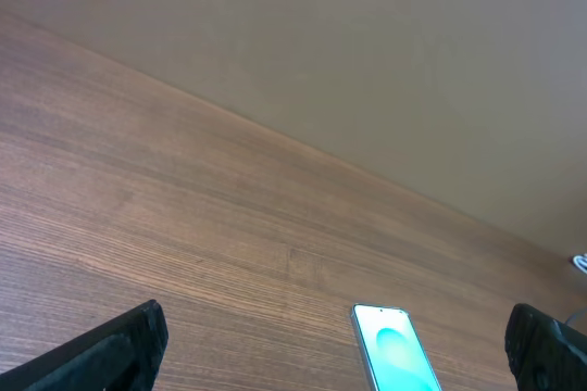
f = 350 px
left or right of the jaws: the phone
right
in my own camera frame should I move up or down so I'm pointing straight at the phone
down
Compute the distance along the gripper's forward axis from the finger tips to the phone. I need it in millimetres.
151 mm
